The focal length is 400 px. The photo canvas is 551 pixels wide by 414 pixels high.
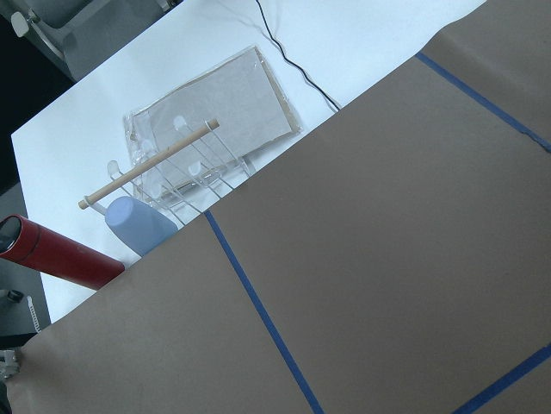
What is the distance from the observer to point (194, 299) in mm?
563

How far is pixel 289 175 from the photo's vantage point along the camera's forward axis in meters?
0.597

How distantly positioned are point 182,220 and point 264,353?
13.13 inches

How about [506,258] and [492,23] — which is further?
[492,23]

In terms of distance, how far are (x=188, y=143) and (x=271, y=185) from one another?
6.00 inches

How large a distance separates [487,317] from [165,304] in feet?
1.356

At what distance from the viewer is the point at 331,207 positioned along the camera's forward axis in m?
0.551

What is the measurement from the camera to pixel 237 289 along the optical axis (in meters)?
0.548

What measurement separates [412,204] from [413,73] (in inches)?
8.47

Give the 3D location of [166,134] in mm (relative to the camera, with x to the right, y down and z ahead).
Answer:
(-236, -160, 864)

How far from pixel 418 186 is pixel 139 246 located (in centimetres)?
42.2

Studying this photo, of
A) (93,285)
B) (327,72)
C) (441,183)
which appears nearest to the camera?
(441,183)

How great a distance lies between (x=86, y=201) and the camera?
2.128 feet

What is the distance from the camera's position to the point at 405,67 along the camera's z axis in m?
0.606

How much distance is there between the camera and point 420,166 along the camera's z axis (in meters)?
0.532

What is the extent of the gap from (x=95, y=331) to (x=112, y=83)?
0.662 m

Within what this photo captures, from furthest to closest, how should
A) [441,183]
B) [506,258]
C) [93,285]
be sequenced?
[93,285] > [441,183] > [506,258]

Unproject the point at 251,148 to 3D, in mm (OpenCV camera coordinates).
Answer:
(-46, -116, 769)

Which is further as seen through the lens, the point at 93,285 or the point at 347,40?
the point at 347,40

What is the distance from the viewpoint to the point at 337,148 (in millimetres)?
588

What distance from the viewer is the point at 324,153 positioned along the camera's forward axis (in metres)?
0.591

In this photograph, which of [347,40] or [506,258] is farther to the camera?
[347,40]

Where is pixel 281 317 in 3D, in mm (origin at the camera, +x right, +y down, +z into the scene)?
(8, 138, 510)
